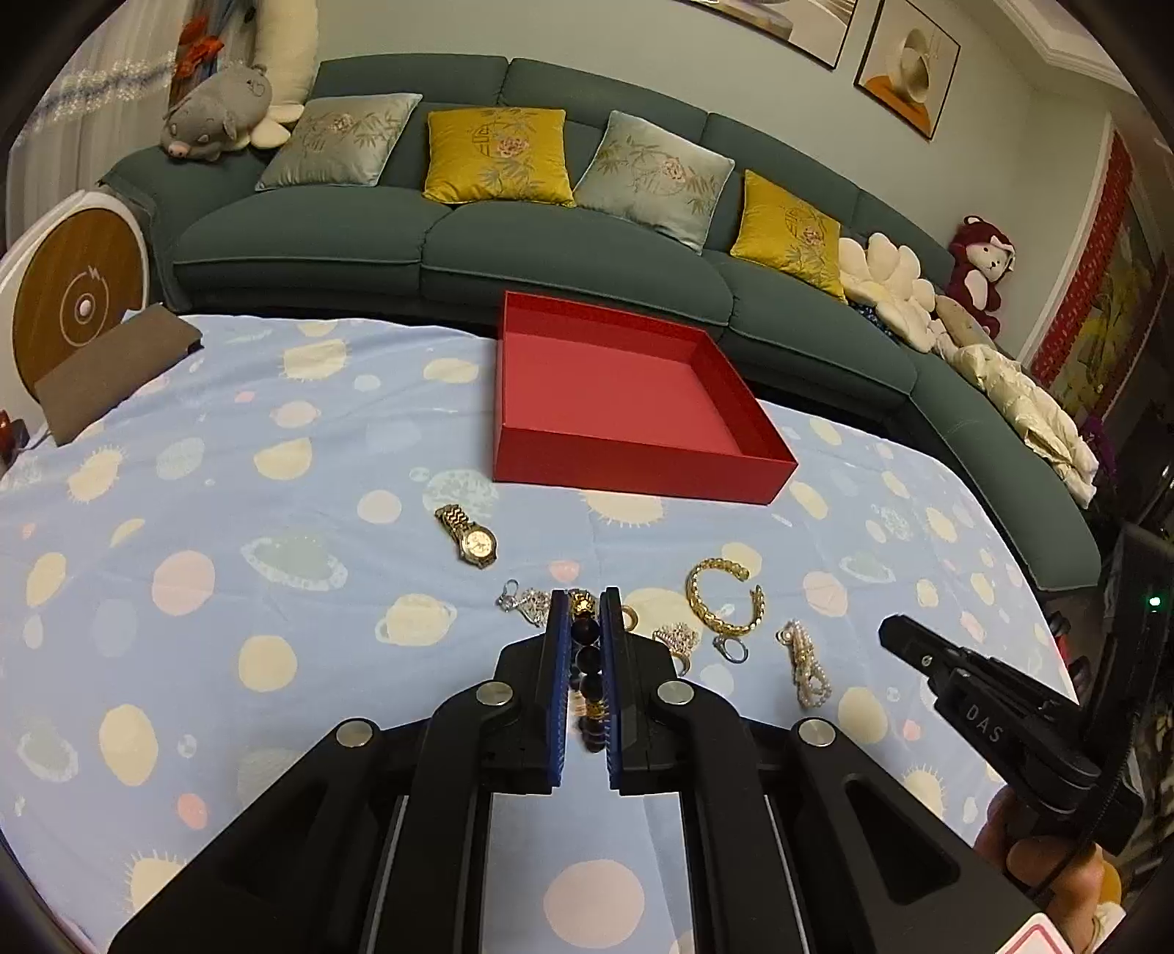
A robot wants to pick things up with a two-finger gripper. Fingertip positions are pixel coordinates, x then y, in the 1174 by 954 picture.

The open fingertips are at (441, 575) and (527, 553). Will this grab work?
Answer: No

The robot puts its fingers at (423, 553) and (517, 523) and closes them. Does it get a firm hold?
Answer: Yes

